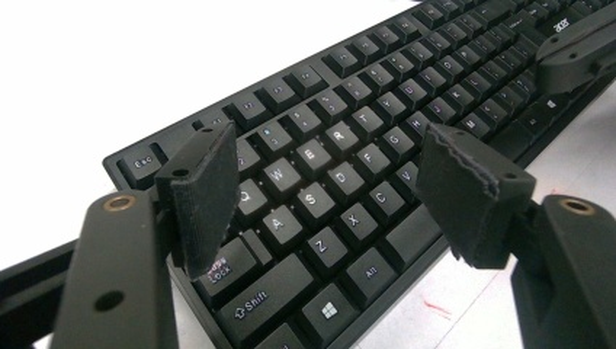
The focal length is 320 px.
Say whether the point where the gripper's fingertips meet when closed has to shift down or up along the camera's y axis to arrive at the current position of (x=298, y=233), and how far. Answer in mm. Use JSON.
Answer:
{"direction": "down", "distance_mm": 30}

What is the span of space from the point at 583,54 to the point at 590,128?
0.112m

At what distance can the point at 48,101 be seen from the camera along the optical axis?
16.9cm

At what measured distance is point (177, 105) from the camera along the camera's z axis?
17.9 cm

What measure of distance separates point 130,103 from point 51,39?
0.230 ft

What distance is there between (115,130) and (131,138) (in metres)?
0.010

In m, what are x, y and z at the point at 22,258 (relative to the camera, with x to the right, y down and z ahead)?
(-0.121, 0.035, 0.132)

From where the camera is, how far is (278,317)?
12.1 cm

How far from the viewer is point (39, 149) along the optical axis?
15.6 cm

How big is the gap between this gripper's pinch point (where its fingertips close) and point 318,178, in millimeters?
45

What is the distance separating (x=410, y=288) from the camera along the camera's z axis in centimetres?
14.9

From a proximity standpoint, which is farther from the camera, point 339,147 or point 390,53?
point 390,53

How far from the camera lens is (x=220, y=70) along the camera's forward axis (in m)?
0.196

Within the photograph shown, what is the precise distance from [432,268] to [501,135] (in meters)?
0.087

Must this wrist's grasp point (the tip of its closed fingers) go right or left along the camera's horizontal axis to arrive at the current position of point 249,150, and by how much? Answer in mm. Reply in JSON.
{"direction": "left", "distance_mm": 32}

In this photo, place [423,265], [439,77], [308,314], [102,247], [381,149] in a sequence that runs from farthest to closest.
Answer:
1. [439,77]
2. [381,149]
3. [423,265]
4. [308,314]
5. [102,247]

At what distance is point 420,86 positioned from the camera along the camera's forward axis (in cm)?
18.3

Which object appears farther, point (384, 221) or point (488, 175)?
point (384, 221)

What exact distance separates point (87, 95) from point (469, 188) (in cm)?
19.5

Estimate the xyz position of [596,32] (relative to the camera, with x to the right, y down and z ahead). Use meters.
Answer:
(0.128, -0.063, 0.140)

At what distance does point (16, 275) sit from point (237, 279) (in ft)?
0.236

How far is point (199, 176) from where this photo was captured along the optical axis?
0.252 ft

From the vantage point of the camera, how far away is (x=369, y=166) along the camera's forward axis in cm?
15.4

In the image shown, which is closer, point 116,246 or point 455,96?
point 116,246

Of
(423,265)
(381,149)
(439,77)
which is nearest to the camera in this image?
(423,265)

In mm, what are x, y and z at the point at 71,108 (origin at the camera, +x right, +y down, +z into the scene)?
(-128, -36, 169)

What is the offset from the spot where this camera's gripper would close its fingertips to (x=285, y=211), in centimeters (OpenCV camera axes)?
(-1.5, 2.1, 3.0)
